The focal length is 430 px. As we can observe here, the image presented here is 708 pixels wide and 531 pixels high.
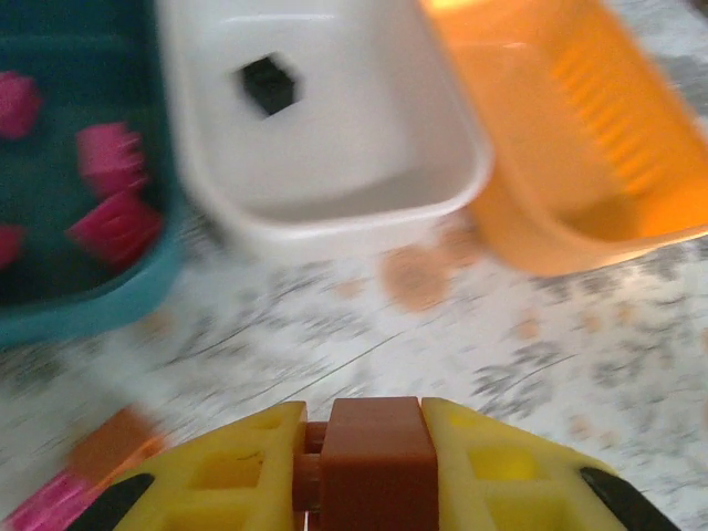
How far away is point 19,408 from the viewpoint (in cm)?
20.6

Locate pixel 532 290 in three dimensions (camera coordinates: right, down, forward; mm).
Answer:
(116, 16, 285)

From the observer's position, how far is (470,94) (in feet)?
0.847

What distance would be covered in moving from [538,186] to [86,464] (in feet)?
1.043

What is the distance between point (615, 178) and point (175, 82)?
32.0cm

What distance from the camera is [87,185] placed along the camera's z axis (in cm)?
25.9

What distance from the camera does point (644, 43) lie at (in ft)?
1.431

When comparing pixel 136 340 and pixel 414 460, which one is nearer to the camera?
pixel 414 460

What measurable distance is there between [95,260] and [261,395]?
120 millimetres

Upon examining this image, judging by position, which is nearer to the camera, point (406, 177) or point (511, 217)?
point (511, 217)

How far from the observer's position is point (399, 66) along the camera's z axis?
319 millimetres

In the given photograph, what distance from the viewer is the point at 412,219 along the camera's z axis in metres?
0.216

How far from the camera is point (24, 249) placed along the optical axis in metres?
0.236

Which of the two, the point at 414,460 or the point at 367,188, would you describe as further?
the point at 367,188

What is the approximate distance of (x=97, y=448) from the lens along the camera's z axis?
17.8cm

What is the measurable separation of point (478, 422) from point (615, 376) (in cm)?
23.9

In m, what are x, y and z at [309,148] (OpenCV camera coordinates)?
(-0.034, -0.082, 0.301)

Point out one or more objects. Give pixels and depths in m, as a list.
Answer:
- reddish-brown brick (376,448): 0.068 m
